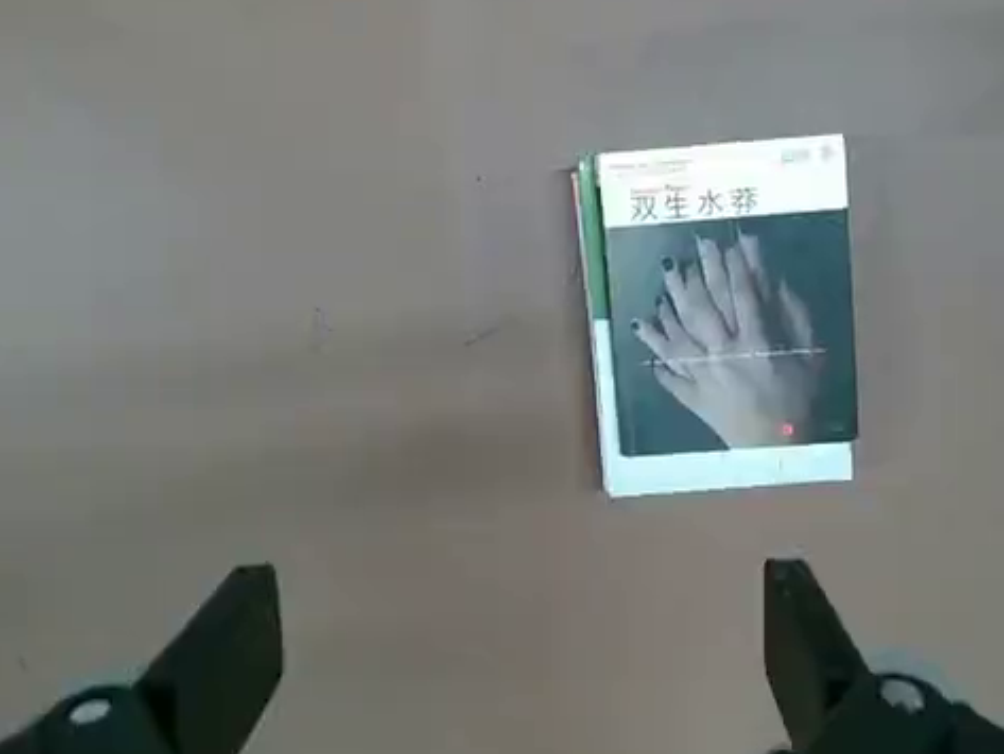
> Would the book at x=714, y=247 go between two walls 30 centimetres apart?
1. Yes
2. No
1. Yes
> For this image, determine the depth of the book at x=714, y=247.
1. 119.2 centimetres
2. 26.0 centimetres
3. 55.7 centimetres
3. 55.7 centimetres
